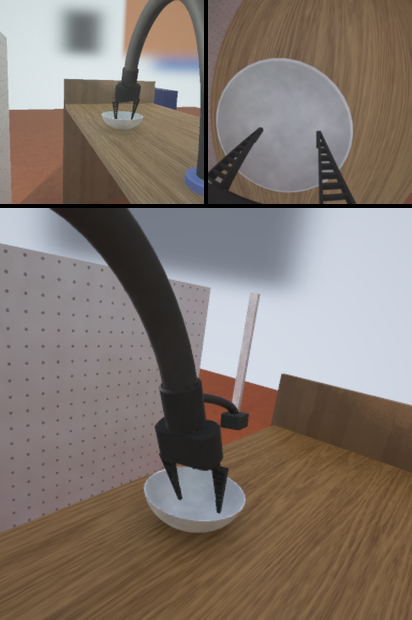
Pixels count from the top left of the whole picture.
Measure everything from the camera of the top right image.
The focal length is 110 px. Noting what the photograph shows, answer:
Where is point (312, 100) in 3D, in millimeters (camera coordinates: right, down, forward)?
(4, -1, 147)

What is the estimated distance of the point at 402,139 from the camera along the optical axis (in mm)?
177

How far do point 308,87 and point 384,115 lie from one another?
14.9cm

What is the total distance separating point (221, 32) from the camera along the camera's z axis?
39.1 cm

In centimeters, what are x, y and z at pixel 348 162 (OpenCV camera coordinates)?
(6.9, 11.1, 17.1)

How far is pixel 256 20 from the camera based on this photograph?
14.6 cm

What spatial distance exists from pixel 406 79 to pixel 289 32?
25.2 cm

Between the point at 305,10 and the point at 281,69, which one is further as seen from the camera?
the point at 305,10

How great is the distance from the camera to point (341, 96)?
11.0cm

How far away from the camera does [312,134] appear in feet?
0.518

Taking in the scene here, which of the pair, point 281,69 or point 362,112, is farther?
point 362,112

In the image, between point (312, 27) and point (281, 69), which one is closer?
point (281, 69)

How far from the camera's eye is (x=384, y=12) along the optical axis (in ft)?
0.513

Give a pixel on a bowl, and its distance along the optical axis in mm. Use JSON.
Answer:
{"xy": [285, 121], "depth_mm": 156}

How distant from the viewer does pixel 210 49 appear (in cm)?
36.3

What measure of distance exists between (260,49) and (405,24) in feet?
1.169

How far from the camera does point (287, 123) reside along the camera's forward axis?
0.512ft

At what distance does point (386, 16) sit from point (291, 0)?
216 mm
